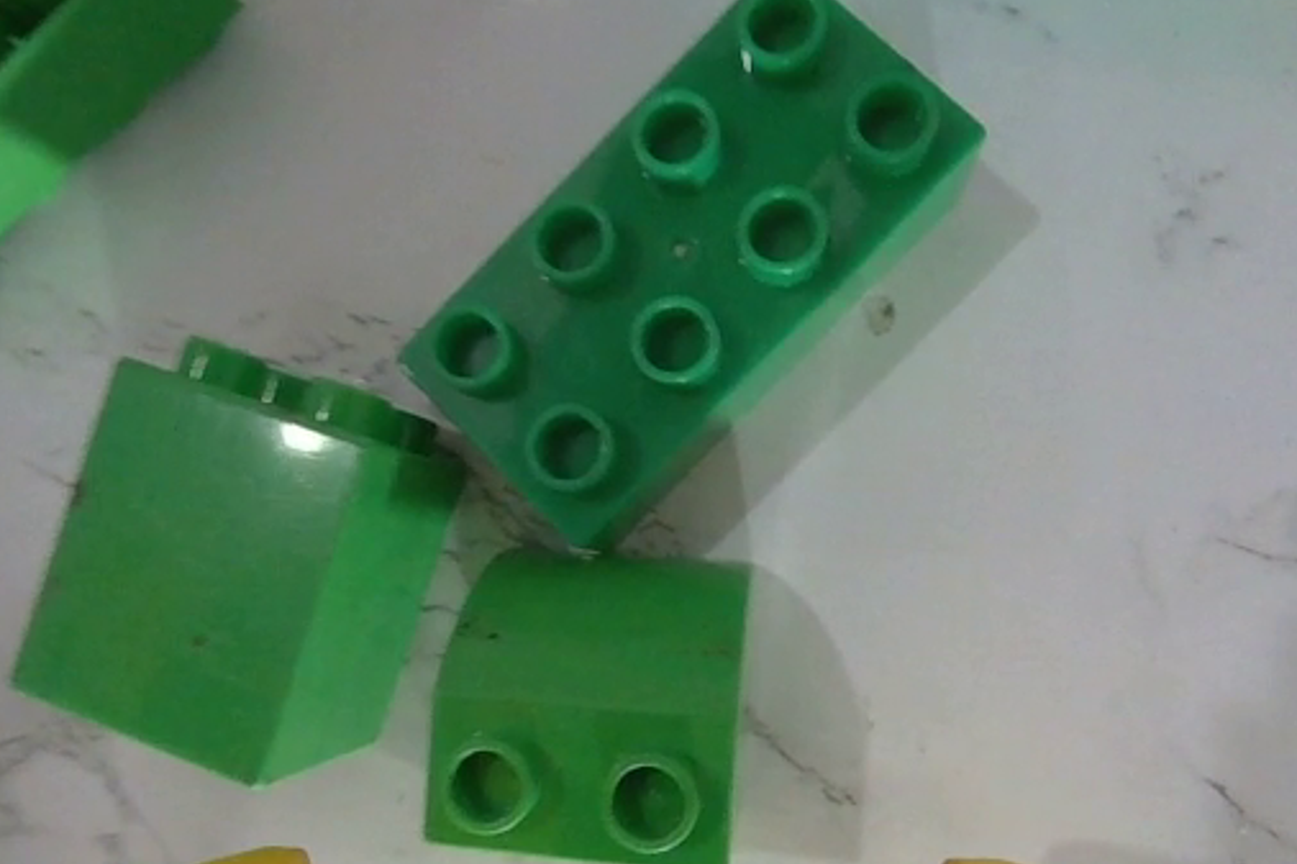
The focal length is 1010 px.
Query: A tight bounding box around the tall block at (237, 565) must grow to also include the two-by-four brick at (698, 244). Which side edge has to be pushed outward, the right or left one?
Result: Right.
Query: Starting above the tall block at (237, 565), does the gripper need to move right in the image to reach the small curved brick at (593, 706)?
Result: Yes.
Query: Measuring distance in pixels from the image's bottom edge, which of the two-by-four brick at (698, 244) or the small curved brick at (593, 706) is farther?
Result: The two-by-four brick.
